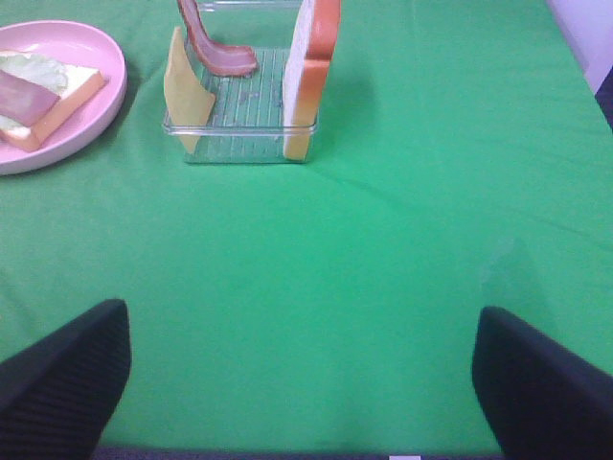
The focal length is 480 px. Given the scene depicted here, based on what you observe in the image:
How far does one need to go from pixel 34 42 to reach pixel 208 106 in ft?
0.732

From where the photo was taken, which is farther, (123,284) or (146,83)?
(146,83)

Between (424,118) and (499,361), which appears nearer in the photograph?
(499,361)

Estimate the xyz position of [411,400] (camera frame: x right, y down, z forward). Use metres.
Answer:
(0.069, 0.123, 0.318)

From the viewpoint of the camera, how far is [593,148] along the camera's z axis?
1.448 feet

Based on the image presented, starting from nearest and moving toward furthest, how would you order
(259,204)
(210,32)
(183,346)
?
1. (183,346)
2. (259,204)
3. (210,32)

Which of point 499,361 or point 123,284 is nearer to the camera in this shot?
point 499,361

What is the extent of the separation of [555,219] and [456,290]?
11.1 centimetres

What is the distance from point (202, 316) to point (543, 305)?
0.821 ft

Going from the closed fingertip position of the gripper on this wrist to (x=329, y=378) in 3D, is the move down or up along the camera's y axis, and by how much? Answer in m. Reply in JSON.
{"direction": "down", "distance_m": 0.081}

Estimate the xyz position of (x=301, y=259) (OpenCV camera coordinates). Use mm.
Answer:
(-4, 37, 379)

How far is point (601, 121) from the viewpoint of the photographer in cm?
46.1

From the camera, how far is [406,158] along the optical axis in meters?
0.438

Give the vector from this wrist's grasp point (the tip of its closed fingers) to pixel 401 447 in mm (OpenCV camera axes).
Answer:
(59, 115, 182)

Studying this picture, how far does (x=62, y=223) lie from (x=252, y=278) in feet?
0.557

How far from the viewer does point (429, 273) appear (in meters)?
0.370

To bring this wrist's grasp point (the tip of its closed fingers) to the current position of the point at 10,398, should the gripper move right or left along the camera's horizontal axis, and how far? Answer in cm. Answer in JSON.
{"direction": "left", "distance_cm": 4.5}

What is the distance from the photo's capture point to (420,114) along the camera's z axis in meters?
0.471

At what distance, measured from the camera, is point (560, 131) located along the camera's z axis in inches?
17.88

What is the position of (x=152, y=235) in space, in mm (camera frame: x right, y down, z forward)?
(-126, 18, 394)

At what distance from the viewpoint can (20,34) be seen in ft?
1.714

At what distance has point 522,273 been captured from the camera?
0.369 metres

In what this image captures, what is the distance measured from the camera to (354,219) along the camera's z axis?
1.311 ft

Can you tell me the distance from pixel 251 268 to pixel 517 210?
22.6cm

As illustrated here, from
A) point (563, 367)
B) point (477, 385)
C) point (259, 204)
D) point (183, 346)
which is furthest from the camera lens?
point (259, 204)

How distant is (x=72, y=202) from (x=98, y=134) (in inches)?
2.84

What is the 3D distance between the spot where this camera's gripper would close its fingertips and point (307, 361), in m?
0.224
